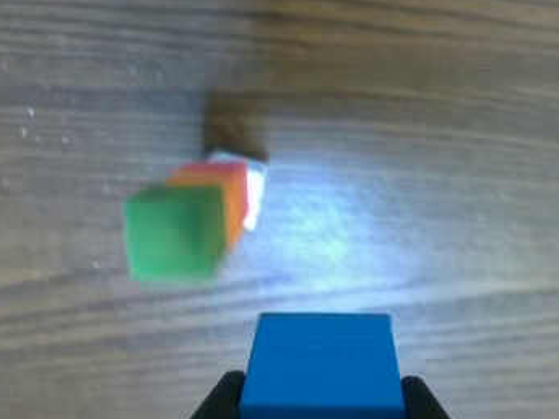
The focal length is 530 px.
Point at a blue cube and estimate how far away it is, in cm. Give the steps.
Pixel: (324, 403)
Edges: (241, 416), (403, 416)
Apparent size = 403 - 241 = 162 px
Physical size ~ 2.5 cm
Depth = focal length * physical size / apparent size = 530 * 2.5 / 162 = 8.2 cm
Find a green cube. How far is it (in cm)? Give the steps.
Pixel: (176, 213)
Edges: (125, 233), (225, 233)
Apparent size = 225 - 125 = 100 px
Physical size ~ 3.1 cm
Depth = focal length * physical size / apparent size = 530 * 3.1 / 100 = 16.4 cm
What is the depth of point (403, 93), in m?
0.25
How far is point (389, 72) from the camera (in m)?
0.24
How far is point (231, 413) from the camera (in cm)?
8.0
